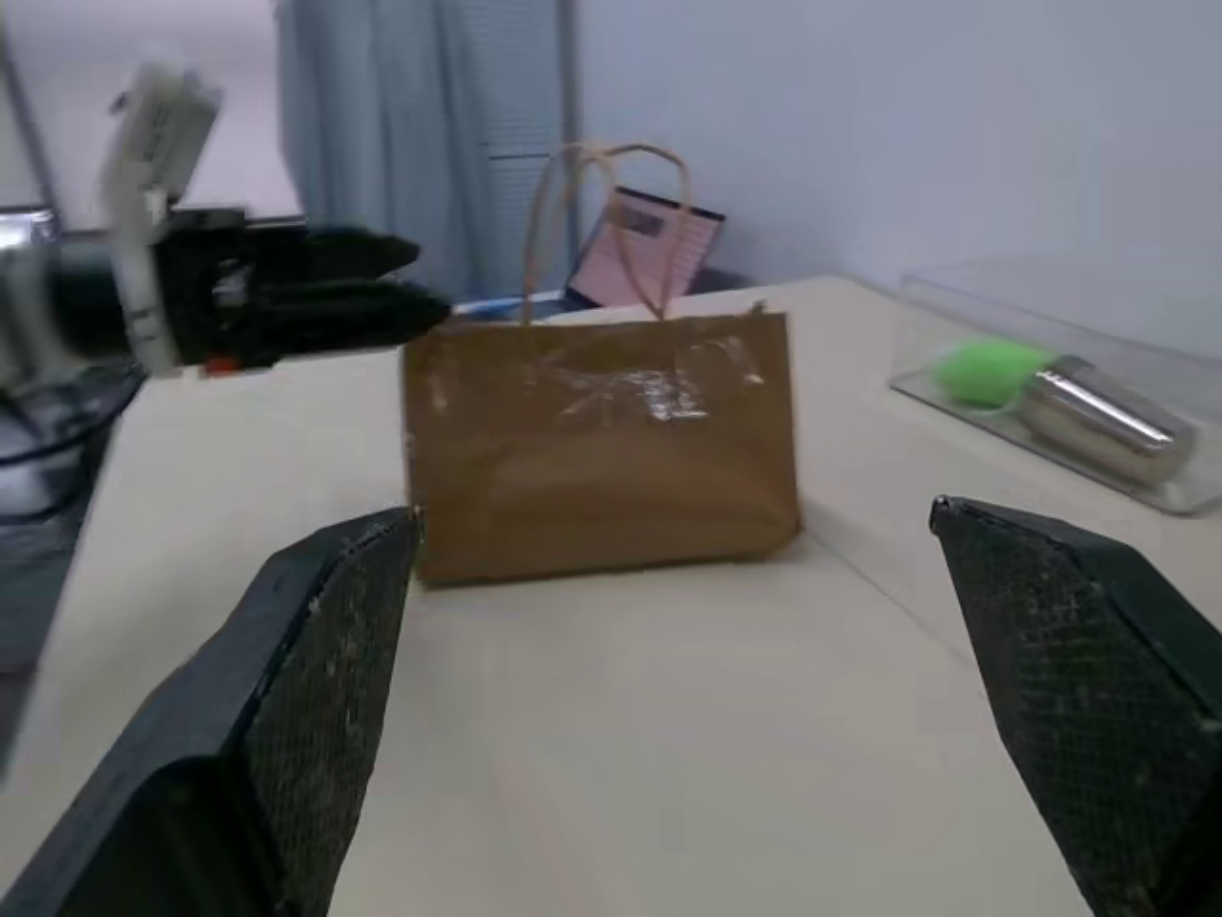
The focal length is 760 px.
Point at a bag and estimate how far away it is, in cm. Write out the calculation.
Location: (631, 444)
Endpoints: (405, 382), (786, 354)
Apparent size = √((786 - 405)² + (382 - 354)²) = 382 px
Real size ≈ 18.9 cm
Distance = focal length · real size / apparent size = 760 · 18.9 / 382 = 37.6 cm
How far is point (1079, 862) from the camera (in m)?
0.07
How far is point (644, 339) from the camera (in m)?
0.38
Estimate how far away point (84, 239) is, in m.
0.28
